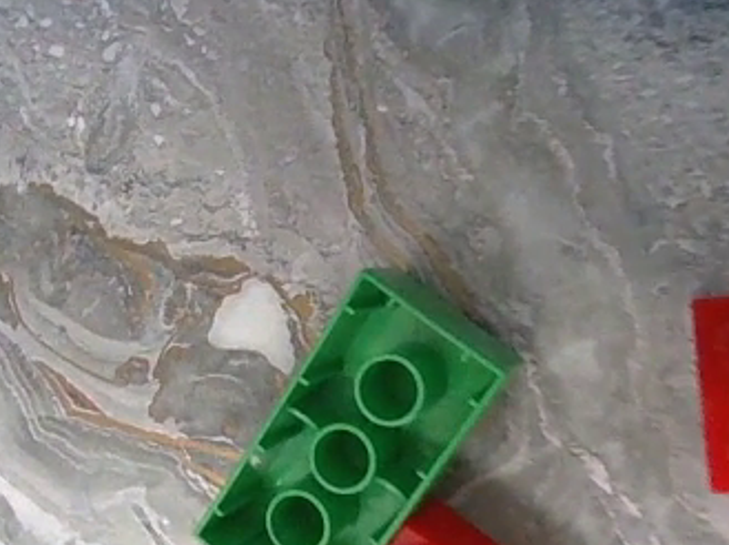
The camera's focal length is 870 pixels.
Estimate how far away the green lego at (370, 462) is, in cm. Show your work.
Real size ≈ 3.1 cm
Edge pixels: (284, 401), (419, 497)
Size in the image = √((419 − 284)² + (497 − 401)²) = 166 px
Distance = focal length × real size / size in the image = 870 × 3.1 / 166 = 16.2 cm
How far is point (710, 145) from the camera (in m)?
0.154
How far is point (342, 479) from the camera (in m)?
0.161
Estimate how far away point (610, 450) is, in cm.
16.3
